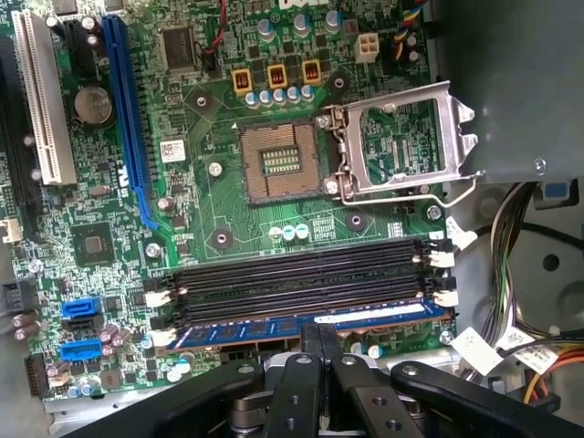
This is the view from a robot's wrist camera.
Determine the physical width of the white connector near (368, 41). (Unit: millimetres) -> Just about 12 mm.
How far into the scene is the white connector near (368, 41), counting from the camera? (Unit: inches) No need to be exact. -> I'd say 7 in.
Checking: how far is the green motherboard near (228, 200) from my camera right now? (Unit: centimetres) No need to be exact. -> Roughly 20 cm from the viewpoint.
